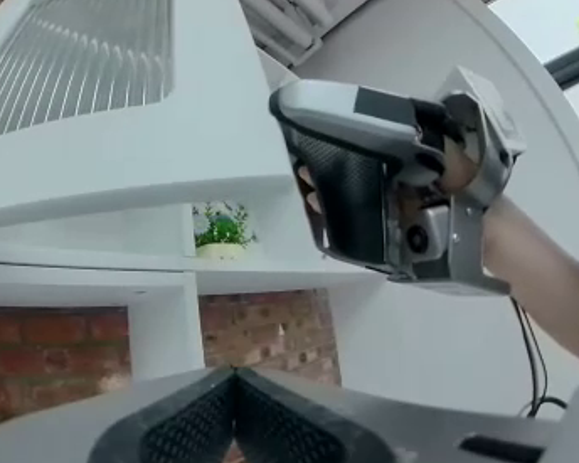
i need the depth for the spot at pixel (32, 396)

24.4 centimeters

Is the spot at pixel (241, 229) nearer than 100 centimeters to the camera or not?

Yes

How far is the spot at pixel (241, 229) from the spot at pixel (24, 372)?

51.4 centimeters

